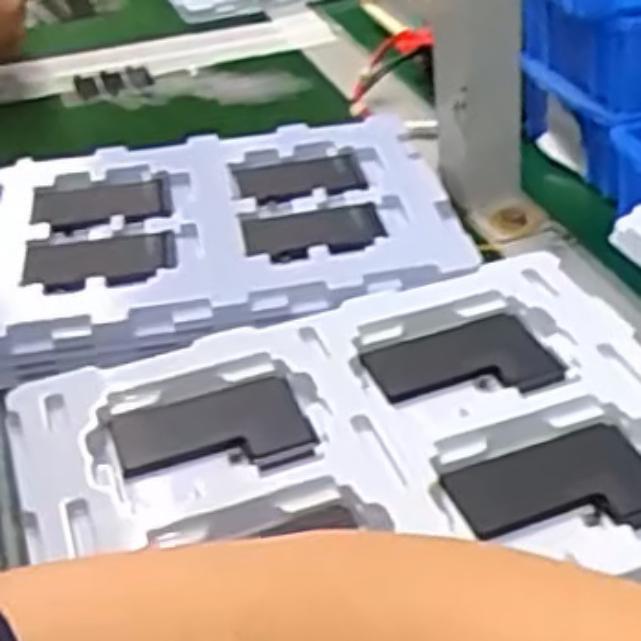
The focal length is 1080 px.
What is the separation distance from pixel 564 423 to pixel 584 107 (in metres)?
0.274

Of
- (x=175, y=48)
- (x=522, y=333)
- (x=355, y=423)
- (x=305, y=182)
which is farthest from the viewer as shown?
(x=175, y=48)

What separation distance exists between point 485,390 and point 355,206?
0.685 feet

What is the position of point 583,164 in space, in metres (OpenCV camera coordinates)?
(0.171, -0.102, 0.693)

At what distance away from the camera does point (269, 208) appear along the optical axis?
652 millimetres

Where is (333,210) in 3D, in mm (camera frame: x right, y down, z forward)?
(8, -67, 651)

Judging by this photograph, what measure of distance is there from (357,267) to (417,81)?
0.956ft

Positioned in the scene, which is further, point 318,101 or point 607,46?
point 318,101

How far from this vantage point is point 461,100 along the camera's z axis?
2.085 feet

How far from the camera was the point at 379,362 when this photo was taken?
1.653 ft

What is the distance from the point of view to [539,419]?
1.475 feet

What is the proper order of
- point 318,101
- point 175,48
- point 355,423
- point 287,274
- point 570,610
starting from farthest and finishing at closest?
1. point 175,48
2. point 318,101
3. point 287,274
4. point 355,423
5. point 570,610

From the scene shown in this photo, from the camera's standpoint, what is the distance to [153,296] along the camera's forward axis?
1.881 ft

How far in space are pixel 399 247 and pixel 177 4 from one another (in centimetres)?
57.2

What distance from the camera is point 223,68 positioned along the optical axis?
2.960ft

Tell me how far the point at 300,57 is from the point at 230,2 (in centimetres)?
16.2

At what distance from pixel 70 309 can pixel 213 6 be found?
0.577 metres

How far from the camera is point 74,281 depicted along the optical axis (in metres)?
0.587

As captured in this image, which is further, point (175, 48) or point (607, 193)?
point (175, 48)

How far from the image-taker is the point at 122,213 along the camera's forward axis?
65.3 cm

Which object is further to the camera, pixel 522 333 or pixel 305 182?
pixel 305 182

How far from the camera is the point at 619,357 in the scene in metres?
0.482

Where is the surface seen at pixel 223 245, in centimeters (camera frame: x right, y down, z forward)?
(-5.6, -4.3, 62.2)
